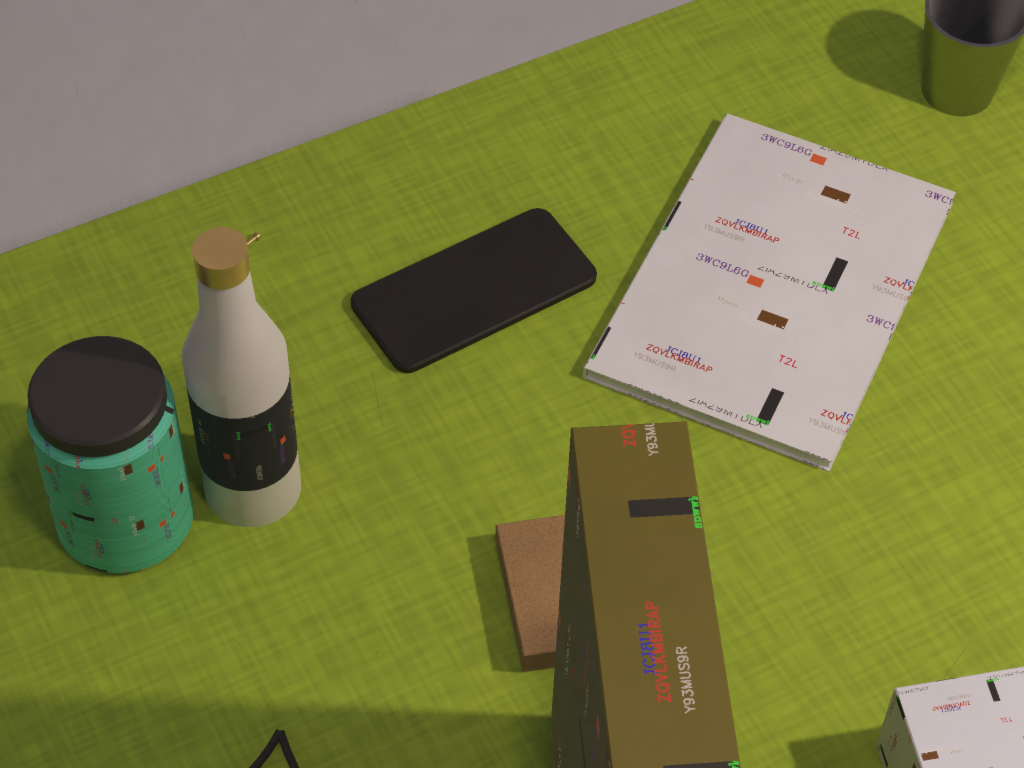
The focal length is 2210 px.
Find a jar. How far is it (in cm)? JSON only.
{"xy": [110, 453], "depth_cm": 123.3}
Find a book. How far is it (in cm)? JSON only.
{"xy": [772, 290], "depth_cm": 145.7}
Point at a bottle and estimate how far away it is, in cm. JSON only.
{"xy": [239, 390], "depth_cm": 124.2}
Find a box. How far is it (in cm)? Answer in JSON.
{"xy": [533, 585], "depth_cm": 130.9}
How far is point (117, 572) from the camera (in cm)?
132.6
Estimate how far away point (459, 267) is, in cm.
146.9
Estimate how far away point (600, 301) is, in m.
1.46
